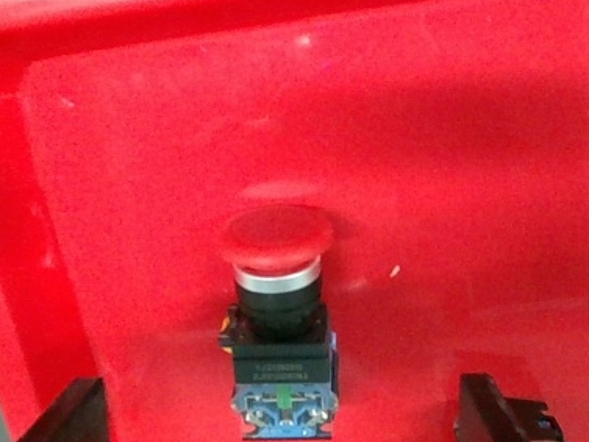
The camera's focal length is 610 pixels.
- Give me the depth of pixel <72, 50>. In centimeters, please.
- 20.1 centimeters
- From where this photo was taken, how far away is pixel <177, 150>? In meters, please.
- 0.214 meters
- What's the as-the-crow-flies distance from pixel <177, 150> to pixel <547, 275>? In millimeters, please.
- 142 millimeters
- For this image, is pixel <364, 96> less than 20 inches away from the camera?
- Yes
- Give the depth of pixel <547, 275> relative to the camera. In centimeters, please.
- 22.0 centimeters
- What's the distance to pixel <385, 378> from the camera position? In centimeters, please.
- 24.1 centimeters
